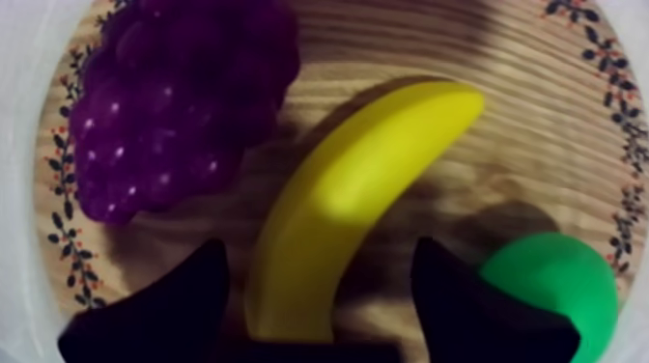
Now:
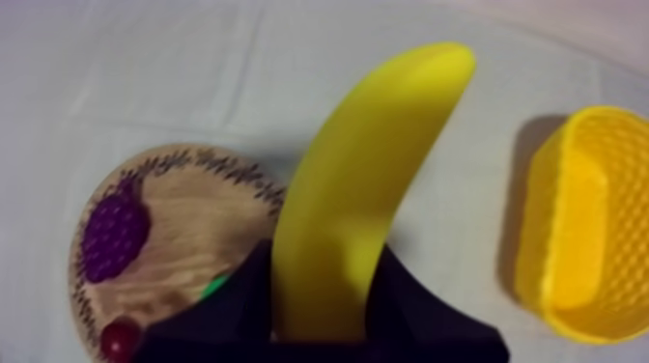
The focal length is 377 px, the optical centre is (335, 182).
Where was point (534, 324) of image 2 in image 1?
out of view
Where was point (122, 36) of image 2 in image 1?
out of view
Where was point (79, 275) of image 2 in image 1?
[59, 193]
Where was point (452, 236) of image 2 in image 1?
out of view
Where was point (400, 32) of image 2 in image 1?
out of view
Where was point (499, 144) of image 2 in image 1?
out of view
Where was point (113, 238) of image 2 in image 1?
[191, 102]
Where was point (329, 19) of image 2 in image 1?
out of view
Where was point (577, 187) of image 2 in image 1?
out of view
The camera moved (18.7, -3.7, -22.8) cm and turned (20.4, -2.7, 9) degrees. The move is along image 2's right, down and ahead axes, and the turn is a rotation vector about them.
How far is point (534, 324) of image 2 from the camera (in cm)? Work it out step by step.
Same point in image 1: out of view, so can't triangulate
Depth ≈ 35.4 cm
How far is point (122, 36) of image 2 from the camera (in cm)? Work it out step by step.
Same point in image 1: out of view, so can't triangulate
Depth ≈ 40.9 cm
